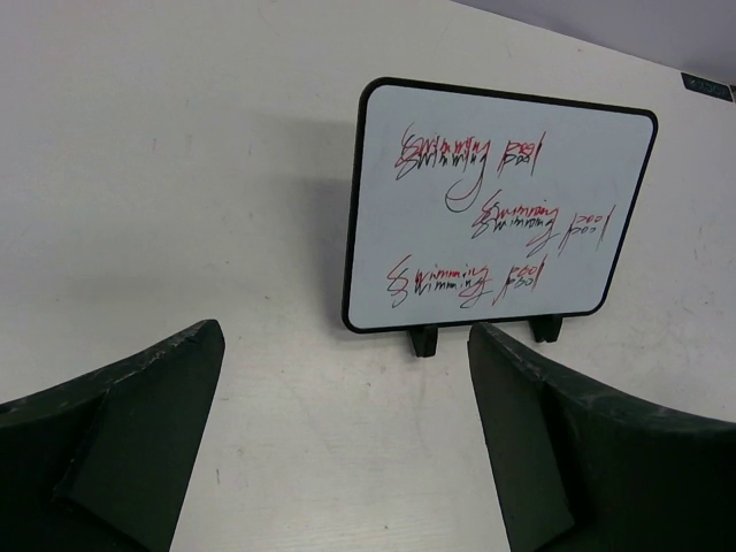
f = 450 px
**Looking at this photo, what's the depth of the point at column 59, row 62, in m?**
Somewhere near 0.418 m.

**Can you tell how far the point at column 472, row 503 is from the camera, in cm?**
Maybe 41.1 cm.

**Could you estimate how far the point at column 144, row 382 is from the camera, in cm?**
10.1 cm or so.

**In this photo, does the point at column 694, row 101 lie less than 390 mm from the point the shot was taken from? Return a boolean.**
false

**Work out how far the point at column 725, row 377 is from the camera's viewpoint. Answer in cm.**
Roughly 55.3 cm.

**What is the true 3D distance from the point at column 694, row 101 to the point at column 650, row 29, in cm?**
14.6 cm

